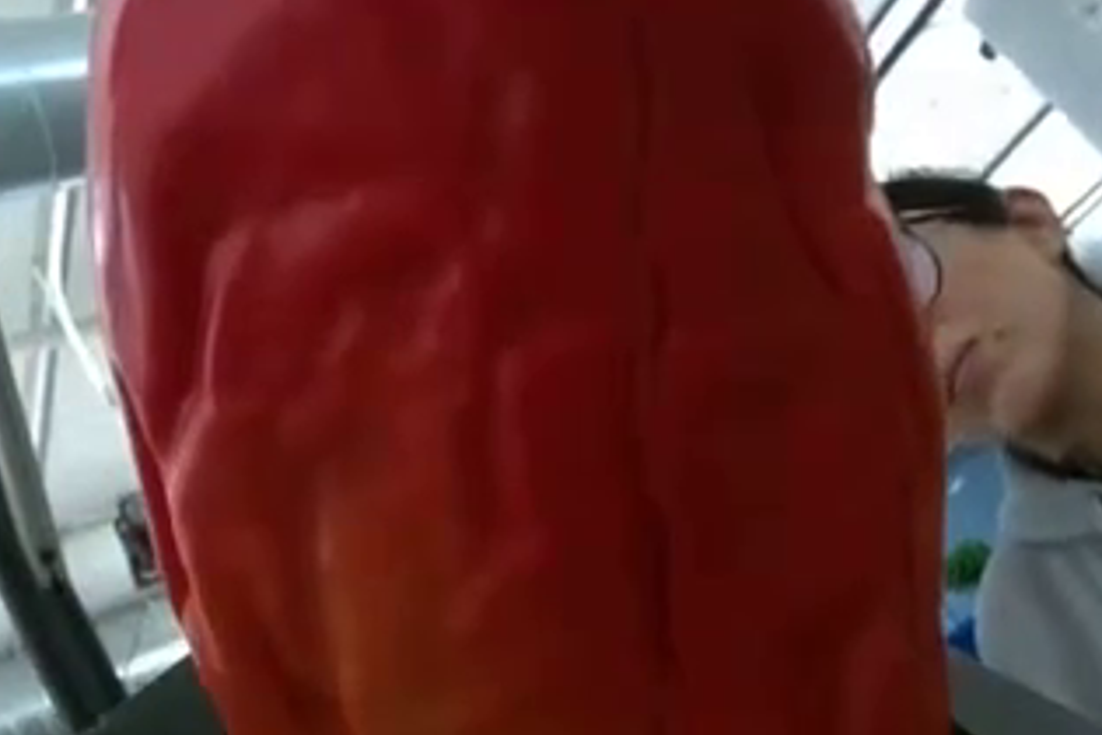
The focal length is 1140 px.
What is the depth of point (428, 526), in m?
0.067
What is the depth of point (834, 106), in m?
0.064
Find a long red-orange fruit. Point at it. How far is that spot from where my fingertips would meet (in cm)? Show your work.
Where the fingertips would meet: at (565, 630), depth ~ 11.0 cm
Long red-orange fruit: at (526, 372), depth ~ 6.4 cm
Forward = object depth - fingertip depth = 6.4 - 11.0 = -4.6 cm
Right of the fingertips ~ -0.6 cm
Down from the fingertips ~ -2.2 cm
Total distance = sqrt(forward**2 + right**2 + down**2) = sqrt((-4.6)**2 + (-0.6)**2 + (-2.2)**2) = 5.1 cm
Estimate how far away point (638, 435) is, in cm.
6.5
